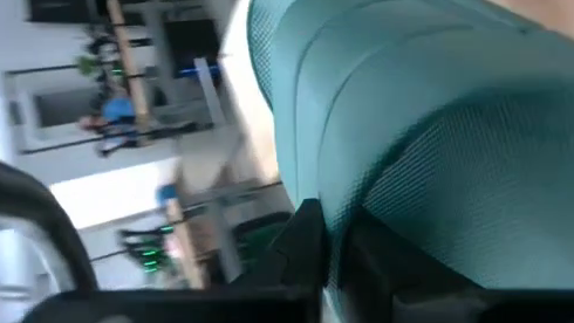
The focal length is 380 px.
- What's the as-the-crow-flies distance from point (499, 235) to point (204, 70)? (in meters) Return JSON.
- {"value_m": 3.50}
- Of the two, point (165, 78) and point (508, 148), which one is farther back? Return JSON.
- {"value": "point (165, 78)"}
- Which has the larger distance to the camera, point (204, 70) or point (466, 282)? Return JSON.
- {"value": "point (204, 70)"}
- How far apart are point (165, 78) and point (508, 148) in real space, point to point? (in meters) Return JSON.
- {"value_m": 3.56}
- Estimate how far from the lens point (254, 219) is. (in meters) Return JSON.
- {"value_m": 3.06}
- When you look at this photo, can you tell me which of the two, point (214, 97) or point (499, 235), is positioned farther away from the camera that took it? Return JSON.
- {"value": "point (214, 97)"}
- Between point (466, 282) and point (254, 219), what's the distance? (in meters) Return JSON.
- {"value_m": 3.04}
